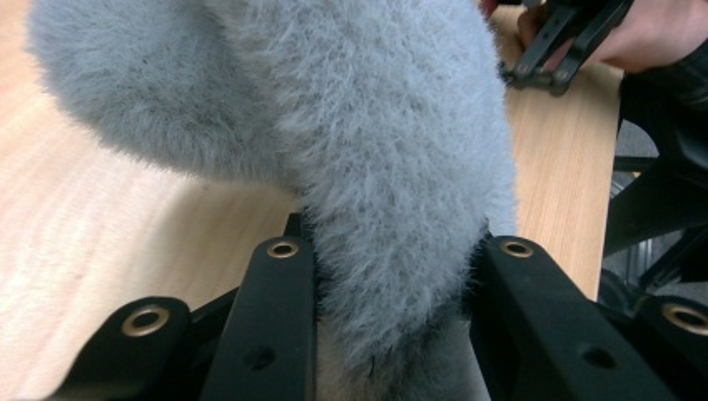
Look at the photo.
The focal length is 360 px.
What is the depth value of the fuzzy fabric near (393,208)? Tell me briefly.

That's 75 mm.

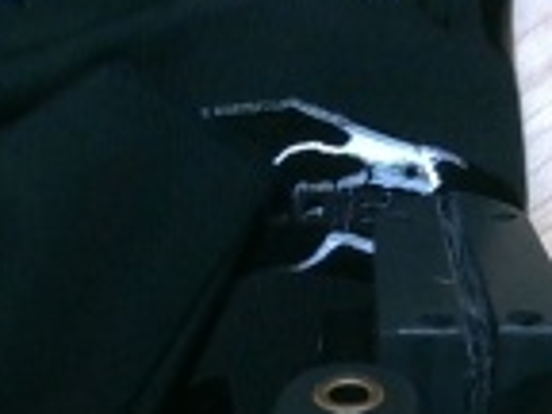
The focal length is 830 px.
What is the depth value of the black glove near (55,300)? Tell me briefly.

That's 99 mm.

